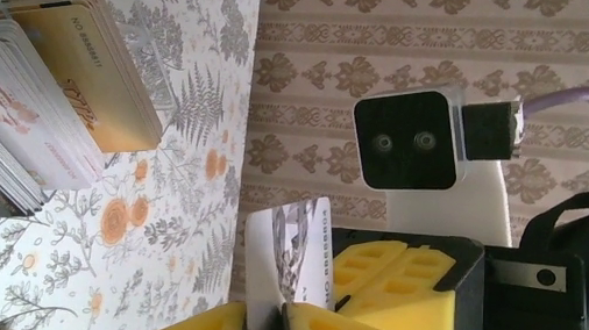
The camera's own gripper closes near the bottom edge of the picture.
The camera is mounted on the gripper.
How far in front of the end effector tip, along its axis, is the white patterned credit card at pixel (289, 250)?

Around 0.7 cm.

